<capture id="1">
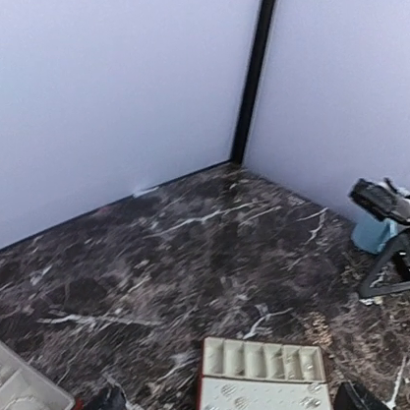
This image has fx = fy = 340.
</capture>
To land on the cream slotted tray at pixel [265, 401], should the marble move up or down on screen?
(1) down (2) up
(1) down
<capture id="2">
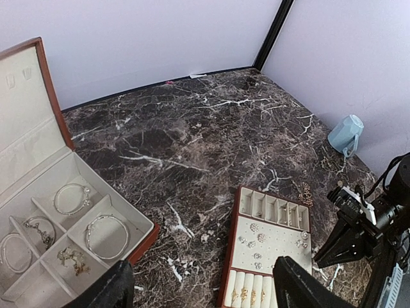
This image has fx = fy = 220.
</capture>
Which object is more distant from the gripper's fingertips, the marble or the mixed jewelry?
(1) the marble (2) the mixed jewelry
(1) the marble
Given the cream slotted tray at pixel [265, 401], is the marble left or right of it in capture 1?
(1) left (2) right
(1) left
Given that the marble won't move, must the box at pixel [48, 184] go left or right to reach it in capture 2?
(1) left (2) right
(2) right
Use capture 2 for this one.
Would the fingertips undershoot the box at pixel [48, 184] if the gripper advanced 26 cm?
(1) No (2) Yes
(1) No
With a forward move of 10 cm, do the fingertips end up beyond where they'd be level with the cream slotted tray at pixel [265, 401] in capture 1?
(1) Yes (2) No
(2) No
